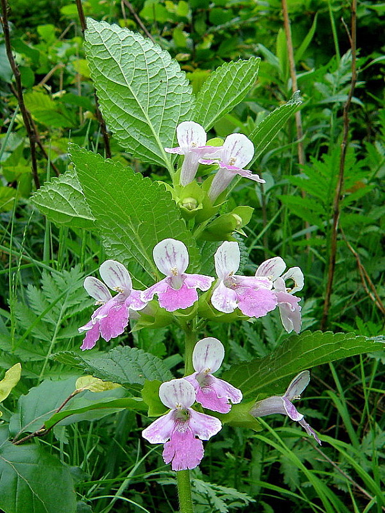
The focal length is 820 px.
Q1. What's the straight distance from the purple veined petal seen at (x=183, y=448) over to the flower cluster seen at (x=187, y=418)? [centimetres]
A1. 2.0 cm.

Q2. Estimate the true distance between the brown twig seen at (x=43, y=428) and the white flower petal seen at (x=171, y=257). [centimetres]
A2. 10.4 cm.

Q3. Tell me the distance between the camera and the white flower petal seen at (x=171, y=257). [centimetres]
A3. 35.5 cm.

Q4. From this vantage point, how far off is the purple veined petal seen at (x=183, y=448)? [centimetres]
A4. 33.0 cm.

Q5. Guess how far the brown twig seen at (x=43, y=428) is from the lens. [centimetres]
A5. 38.4 cm.

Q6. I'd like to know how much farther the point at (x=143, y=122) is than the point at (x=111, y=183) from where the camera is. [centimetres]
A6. 5.2 cm.

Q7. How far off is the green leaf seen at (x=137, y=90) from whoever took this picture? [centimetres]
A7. 39.1 cm.

